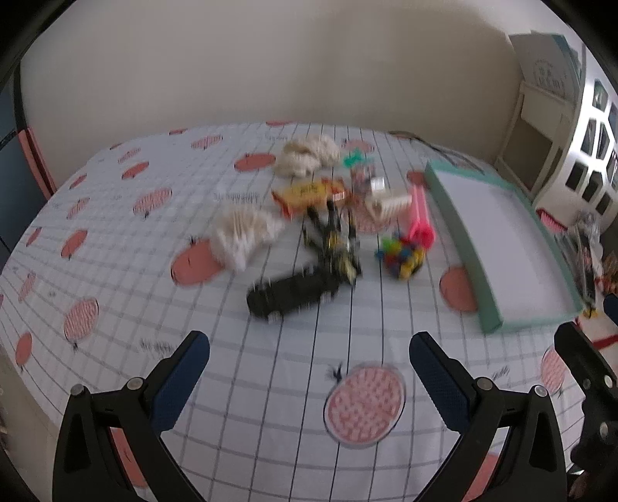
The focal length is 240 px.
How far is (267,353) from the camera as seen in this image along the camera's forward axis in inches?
7.25

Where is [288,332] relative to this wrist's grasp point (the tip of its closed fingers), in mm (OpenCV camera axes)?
(-16, 22, 65)

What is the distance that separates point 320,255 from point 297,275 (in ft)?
0.156

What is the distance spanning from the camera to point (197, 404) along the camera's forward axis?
152mm

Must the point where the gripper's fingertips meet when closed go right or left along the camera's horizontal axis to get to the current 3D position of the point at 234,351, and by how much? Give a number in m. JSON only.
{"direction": "left", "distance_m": 0.061}

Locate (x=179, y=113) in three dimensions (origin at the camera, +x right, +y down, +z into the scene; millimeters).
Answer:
(-401, -475, 548)

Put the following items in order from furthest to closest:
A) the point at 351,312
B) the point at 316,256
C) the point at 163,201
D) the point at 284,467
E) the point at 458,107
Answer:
the point at 458,107 > the point at 163,201 > the point at 316,256 > the point at 351,312 > the point at 284,467

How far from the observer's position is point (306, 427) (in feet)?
0.485

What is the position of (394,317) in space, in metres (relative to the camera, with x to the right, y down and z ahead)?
(0.080, 0.047, 0.205)

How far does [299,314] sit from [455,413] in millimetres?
159

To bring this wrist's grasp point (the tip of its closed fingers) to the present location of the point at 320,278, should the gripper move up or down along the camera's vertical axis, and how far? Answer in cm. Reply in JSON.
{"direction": "up", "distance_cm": 2.4}

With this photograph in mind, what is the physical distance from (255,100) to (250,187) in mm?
397

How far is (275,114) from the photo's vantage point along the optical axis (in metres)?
0.556

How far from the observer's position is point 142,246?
25.4cm

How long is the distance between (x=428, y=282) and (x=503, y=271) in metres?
0.128

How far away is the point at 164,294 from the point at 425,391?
26.3cm

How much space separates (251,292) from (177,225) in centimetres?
16.8

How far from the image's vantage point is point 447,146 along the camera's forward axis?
53.5 cm

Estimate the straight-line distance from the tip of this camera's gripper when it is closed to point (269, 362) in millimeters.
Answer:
72

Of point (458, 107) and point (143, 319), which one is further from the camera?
point (458, 107)

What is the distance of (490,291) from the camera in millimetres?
184

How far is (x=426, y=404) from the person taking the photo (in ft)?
0.506

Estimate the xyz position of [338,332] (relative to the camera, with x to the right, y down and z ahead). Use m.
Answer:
(0.026, 0.057, 0.197)

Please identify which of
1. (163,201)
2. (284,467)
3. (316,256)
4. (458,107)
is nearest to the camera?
(284,467)

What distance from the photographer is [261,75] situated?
18.23 inches

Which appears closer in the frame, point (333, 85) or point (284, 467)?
point (284, 467)

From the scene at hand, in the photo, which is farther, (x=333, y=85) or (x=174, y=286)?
(x=333, y=85)
